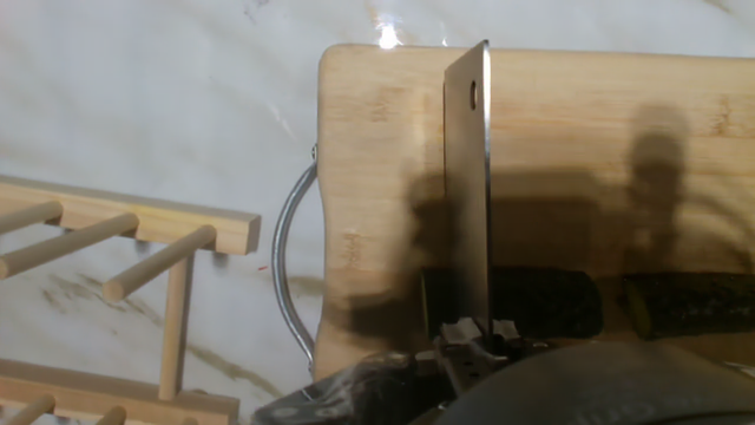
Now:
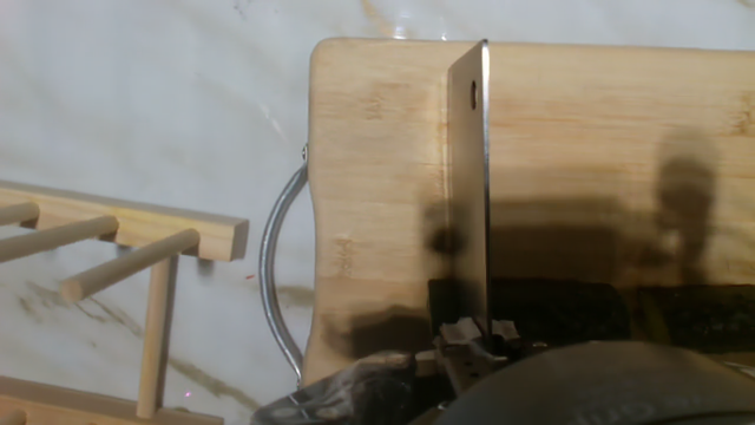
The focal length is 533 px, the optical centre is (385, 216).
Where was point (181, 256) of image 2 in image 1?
[198, 251]
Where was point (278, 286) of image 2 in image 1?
[290, 277]
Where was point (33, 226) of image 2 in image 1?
[57, 223]
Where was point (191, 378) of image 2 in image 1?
[208, 362]
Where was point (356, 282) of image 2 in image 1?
[363, 273]
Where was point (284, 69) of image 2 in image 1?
[293, 72]
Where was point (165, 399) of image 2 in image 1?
[184, 382]
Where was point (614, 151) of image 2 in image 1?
[602, 151]
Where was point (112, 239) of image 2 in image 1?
[132, 235]
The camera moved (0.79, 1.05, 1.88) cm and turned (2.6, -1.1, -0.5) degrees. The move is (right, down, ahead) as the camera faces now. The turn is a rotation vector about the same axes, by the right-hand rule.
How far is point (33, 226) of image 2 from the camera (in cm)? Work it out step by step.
In image 1: (57, 223)
Lens distortion: small
Corrected for the turn = (57, 223) rotated by (-2.6, 1.1, 0.5) degrees = (70, 244)
Disparity in x = 70 - 33 = 37 px
Pixels from centre = 70 - 385 = -315 px
Depth = (focal length * move right - pixels from centre * move ahead) / disparity = (533 * 0.79 - (-315) * 1.88) / 37 = (421.07 - (-592.2)) / 37 = 1013.27 / 37 = 27.4 cm
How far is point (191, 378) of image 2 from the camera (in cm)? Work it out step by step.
In image 1: (208, 362)
Lens distortion: small
Corrected for the turn = (208, 362) rotated by (-2.6, 1.1, 0.5) degrees = (216, 386)
Disparity in x = 216 - 191 = 25 px
Pixels from centre = 216 - 385 = -169 px
Depth = (focal length * move right - pixels from centre * move ahead) / disparity = (533 * 0.79 - (-169) * 1.88) / 25 = (421.07 - (-317.72)) / 25 = 738.79 / 25 = 29.6 cm
